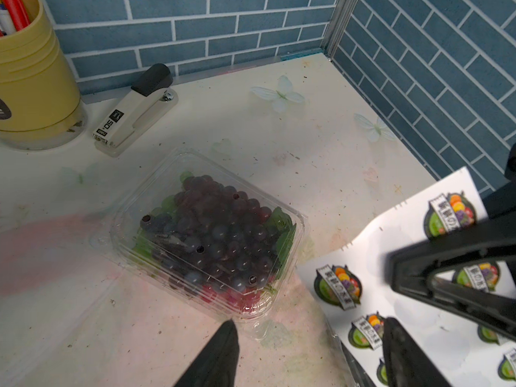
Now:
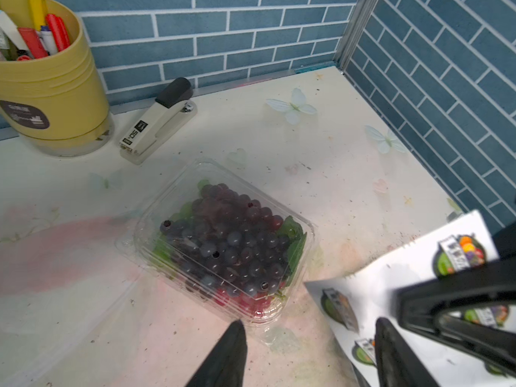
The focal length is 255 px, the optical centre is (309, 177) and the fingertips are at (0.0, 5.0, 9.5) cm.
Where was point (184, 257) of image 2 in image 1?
[166, 253]
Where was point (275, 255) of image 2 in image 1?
[263, 248]
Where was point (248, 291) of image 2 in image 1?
[236, 286]
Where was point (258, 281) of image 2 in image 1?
[246, 275]
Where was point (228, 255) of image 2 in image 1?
[214, 249]
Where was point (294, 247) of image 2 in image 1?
[283, 239]
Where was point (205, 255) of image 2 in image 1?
[189, 250]
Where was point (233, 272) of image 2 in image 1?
[219, 267]
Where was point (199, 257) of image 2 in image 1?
[183, 252]
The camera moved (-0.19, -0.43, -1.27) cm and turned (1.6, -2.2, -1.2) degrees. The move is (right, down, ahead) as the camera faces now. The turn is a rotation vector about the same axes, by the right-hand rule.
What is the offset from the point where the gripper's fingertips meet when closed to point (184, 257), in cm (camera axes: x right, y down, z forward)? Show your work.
In image 1: (166, 253)
Lens distortion: small
Corrected for the turn = (166, 253) rotated by (-1.6, 2.2, 1.2) degrees = (176, 256)
Disparity in x = 176 - 184 = -8 px, too small to triangulate
Depth by eye ≈ 28.3 cm
Right of the camera ≈ -13.9 cm
Down from the camera ≈ 8.2 cm
From the fingertips = (right, down, depth) - fingertips = (-13.9, 8.2, 28.3) - (0.0, 5.0, 9.5) = (-13.9, 3.2, 18.8) cm
Would the fingertips close on that exact spot? no
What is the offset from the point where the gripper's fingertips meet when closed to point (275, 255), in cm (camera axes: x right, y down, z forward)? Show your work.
In image 1: (263, 248)
Lens distortion: small
Corrected for the turn = (263, 248) rotated by (-1.6, 2.2, 1.2) degrees = (271, 254)
Disparity in x = 271 - 275 = -4 px, too small to triangulate
Depth by eye ≈ 30.9 cm
Right of the camera ≈ -4.2 cm
Down from the camera ≈ 8.9 cm
From the fingertips = (right, down, depth) - fingertips = (-4.2, 8.9, 30.9) - (0.0, 5.0, 9.5) = (-4.2, 3.9, 21.4) cm
Would the fingertips close on that exact spot? no
